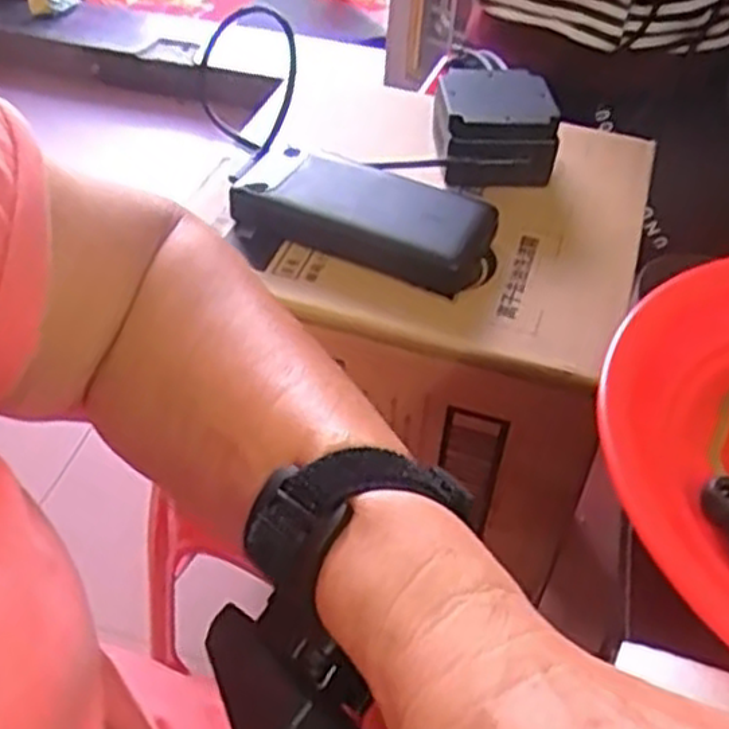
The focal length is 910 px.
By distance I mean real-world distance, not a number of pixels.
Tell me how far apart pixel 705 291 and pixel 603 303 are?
0.129 metres

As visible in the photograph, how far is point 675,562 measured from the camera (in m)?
0.292

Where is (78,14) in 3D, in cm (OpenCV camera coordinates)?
(-64.2, -78.6, 200.1)

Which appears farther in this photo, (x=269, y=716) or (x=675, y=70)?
(x=675, y=70)

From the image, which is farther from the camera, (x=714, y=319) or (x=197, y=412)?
(x=714, y=319)

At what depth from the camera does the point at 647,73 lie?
0.804 m

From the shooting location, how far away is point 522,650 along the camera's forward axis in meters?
0.218

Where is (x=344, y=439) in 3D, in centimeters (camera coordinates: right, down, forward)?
(-0.6, 2.3, 28.3)

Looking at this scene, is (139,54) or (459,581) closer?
(459,581)

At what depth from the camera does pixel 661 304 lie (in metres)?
0.382

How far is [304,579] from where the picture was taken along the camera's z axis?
26.1cm

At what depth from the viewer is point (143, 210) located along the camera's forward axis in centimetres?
35.9

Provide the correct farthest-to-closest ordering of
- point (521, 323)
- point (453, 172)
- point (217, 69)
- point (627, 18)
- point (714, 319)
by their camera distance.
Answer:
point (217, 69), point (627, 18), point (453, 172), point (521, 323), point (714, 319)

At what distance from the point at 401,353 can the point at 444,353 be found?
0.026 meters

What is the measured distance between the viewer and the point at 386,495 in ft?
0.849

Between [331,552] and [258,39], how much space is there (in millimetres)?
1709

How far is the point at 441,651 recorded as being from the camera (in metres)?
0.219

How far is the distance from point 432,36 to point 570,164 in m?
1.034

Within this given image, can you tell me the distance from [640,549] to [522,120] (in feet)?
1.155

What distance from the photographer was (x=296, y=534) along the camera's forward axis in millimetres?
260

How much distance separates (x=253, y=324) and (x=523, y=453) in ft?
0.819

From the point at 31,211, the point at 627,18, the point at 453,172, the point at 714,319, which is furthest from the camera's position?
the point at 627,18

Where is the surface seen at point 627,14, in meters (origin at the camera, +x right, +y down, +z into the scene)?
(0.227, -0.302, 0.771)
